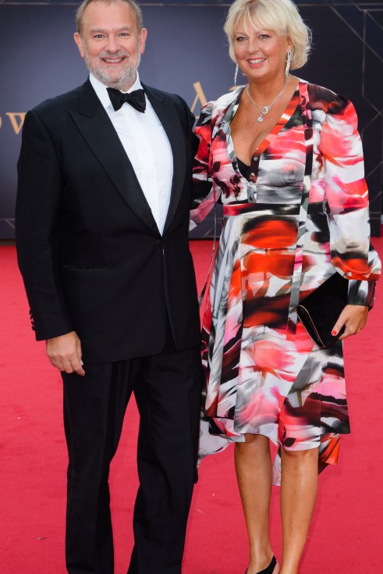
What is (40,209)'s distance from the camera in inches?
98.9

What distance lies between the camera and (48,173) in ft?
8.20

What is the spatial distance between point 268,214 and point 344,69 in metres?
8.68

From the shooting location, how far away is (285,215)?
2.62m

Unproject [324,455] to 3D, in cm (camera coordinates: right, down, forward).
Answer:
(39, 49, 278)

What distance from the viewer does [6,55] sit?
35.3 feet

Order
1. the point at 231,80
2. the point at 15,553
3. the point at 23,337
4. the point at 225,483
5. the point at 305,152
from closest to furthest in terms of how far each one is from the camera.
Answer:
the point at 305,152
the point at 15,553
the point at 225,483
the point at 23,337
the point at 231,80

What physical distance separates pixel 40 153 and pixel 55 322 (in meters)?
0.45

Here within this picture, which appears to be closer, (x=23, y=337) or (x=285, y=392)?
(x=285, y=392)

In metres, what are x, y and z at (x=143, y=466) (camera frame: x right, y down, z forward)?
(-0.14, 0.53, 2.80)

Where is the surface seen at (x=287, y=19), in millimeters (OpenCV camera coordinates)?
(260, -723, 2619)

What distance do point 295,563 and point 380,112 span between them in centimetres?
893

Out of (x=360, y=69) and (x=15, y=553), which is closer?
(x=15, y=553)

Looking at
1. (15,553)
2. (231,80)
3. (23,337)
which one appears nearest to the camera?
(15,553)

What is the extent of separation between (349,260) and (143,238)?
566 mm

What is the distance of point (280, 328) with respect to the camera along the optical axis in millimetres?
2655

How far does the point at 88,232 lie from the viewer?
2569mm

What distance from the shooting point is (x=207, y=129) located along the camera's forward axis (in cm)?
280

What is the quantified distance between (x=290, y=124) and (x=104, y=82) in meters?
0.52

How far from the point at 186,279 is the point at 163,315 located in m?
0.14

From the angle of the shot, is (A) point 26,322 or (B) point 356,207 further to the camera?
(A) point 26,322

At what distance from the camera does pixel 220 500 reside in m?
3.67

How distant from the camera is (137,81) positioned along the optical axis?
2.69 meters
